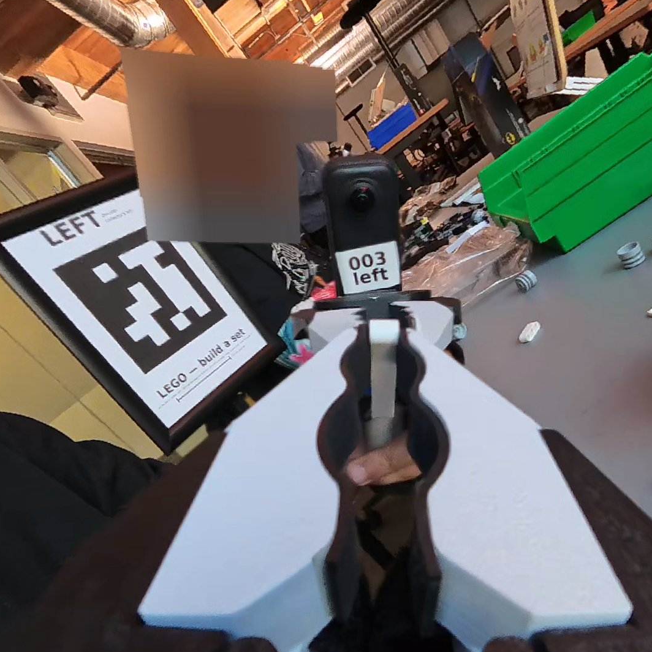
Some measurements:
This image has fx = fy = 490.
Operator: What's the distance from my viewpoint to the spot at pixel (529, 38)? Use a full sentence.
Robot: By my estimate, the spot at pixel (529, 38) is 1206 mm from the camera.
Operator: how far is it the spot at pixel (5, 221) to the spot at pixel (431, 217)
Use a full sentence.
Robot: From the spot at pixel (5, 221) to the spot at pixel (431, 217) it is 1151 mm.
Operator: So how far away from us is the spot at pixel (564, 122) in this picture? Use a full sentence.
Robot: The z-distance from the camera to the spot at pixel (564, 122) is 658 mm.
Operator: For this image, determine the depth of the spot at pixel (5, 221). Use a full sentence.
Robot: The estimated depth of the spot at pixel (5, 221) from the camera is 597 mm.
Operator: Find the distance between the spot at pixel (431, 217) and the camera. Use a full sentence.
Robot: In this image, the depth of the spot at pixel (431, 217) is roughly 1511 mm.
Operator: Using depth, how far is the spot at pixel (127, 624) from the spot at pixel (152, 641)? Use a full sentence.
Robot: The 3D distance between the spot at pixel (127, 624) and the spot at pixel (152, 641) comes to 5 mm.
